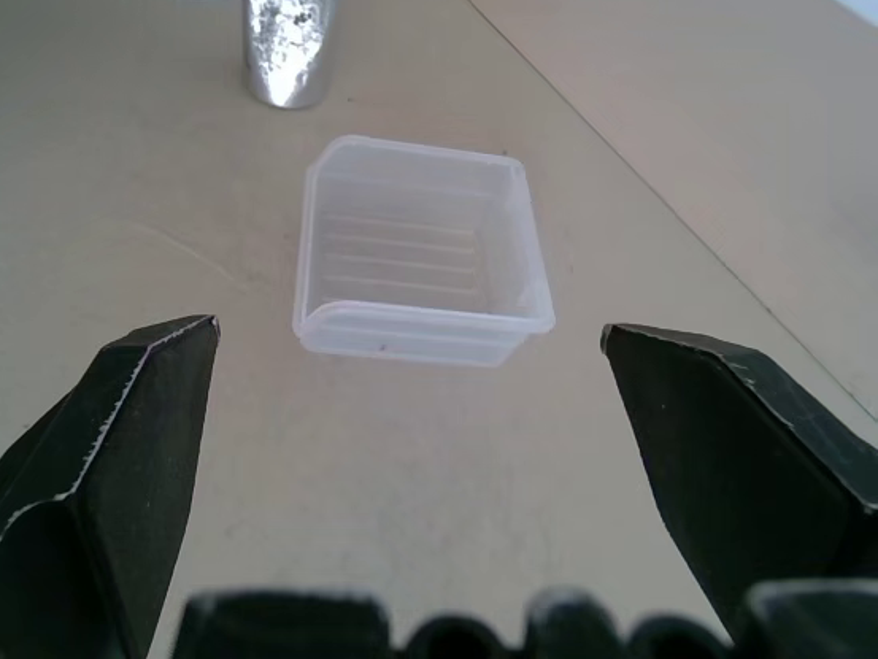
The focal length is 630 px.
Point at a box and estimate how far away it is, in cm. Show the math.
Position in the image: (418, 254)
Edge pixels: (300, 240), (543, 265)
Span in pixels = √((543 - 300)² + (265 - 240)²) = 244 px
Real span ≈ 11.6 cm
Depth = focal length × real span / span in pixels = 630 × 11.6 / 244 = 30.0 cm
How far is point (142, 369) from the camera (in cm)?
7.4
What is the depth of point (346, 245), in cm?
31.3
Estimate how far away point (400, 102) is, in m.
0.392
